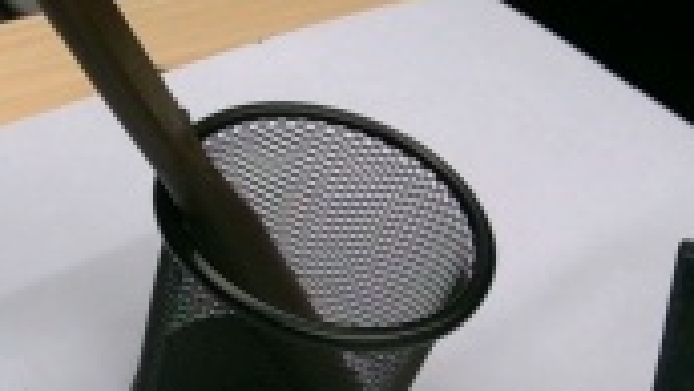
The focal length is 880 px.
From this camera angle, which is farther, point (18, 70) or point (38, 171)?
point (18, 70)

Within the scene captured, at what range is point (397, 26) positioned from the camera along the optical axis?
0.528 meters

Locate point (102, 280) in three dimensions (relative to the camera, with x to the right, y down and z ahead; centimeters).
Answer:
(-9.1, 3.1, 31.8)

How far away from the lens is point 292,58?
46.7cm

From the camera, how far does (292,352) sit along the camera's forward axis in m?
0.204

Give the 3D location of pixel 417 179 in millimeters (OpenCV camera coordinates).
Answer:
(20, -4, 258)

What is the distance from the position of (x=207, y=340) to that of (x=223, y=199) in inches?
1.41

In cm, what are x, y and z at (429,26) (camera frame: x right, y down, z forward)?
(4.8, -9.9, 54.0)

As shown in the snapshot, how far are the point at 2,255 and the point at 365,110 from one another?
0.667 ft

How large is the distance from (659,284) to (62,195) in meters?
0.268

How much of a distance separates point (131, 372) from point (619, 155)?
0.305 meters

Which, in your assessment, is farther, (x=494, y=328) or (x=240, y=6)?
(x=240, y=6)

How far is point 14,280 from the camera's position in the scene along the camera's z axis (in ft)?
1.005

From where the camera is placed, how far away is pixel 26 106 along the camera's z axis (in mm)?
417

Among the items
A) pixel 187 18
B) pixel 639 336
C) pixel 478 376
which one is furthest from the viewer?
pixel 187 18

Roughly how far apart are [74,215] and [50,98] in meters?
0.110

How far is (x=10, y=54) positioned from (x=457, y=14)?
270 millimetres

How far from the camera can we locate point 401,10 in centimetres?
54.4

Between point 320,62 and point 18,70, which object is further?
point 320,62

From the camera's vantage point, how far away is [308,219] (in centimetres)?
27.9

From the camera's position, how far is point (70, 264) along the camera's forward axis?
319 mm

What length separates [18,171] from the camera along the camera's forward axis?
0.350m

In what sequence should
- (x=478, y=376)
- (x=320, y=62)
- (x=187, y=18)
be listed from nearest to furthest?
1. (x=478, y=376)
2. (x=320, y=62)
3. (x=187, y=18)
